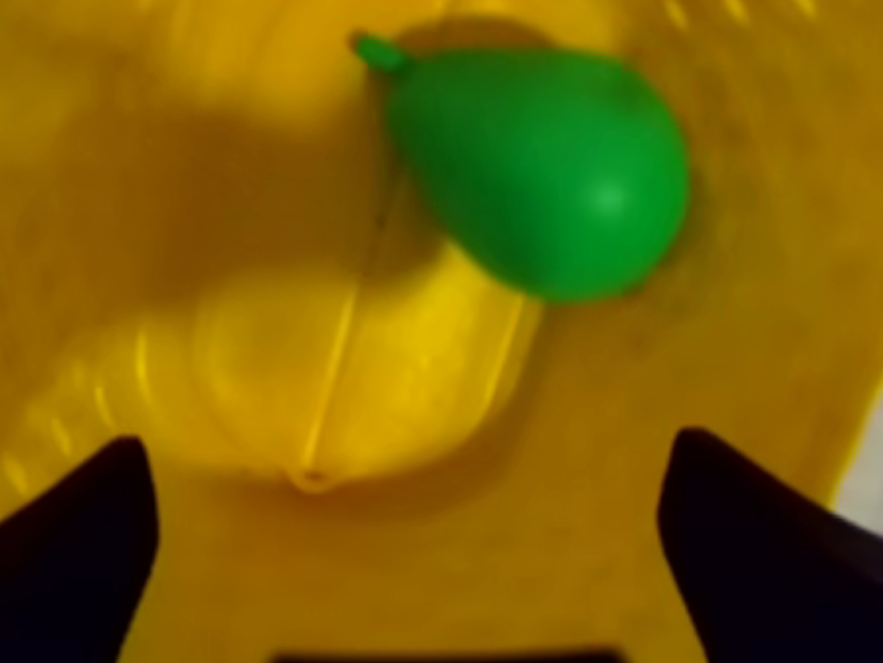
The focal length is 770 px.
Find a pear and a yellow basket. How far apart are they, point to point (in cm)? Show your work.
Pear: pixel (535, 133), depth ~ 16.2 cm
Yellow basket: pixel (185, 282), depth ~ 21.7 cm
Offset in the image plane ~ 9.6 cm
Depth offset = 21.7 - 16.2 = 5.5 cm
Distance = sqrt(offset in the image plane**2 + depth offset**2) = sqrt(9.6**2 + 5.5**2) = 11.1 cm
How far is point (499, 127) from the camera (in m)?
0.166
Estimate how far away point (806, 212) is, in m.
0.163
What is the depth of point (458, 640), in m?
0.195
